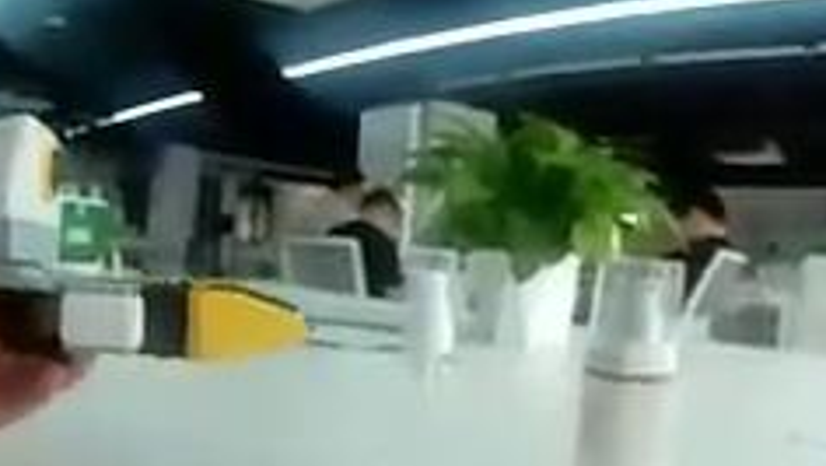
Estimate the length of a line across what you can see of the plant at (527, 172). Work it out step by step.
Physical size: about 19.8 cm
Edge pixels: (514, 119), (551, 261)
Size in pixels = sqrt((551 - 514)^2 + (261 - 119)^2) = 147 px
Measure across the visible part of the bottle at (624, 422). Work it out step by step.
Physical size: about 3.4 cm
Edge pixels: (580, 421), (674, 425)
Size in pixels = sqrt((674 - 580)^2 + (425 - 421)^2) = 94 px
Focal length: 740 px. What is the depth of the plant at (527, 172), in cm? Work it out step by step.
Distance from the camera = focal length * physical size / size in pixels = 740 * 19.8 / 147 = 99.7 cm
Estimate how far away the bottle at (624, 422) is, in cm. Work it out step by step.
Distance from the camera = focal length * physical size / size in pixels = 740 * 3.4 / 94 = 26.8 cm
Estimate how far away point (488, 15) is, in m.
4.596
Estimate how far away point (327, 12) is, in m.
4.569
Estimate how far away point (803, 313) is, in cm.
119.4
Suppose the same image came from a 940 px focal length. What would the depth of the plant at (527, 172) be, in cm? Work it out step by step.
Distance from the camera = focal length * physical size / size in pixels = 940 * 19.8 / 147 = 126.6 cm
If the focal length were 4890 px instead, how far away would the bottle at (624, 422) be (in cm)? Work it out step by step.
Distance from the camera = focal length * physical size / size in pixels = 4890 * 3.4 / 94 = 176.9 cm
